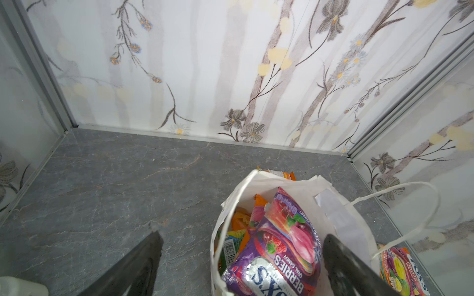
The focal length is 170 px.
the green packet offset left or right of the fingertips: Left by 0.011 metres.
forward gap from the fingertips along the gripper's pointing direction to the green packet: 0.127 metres.
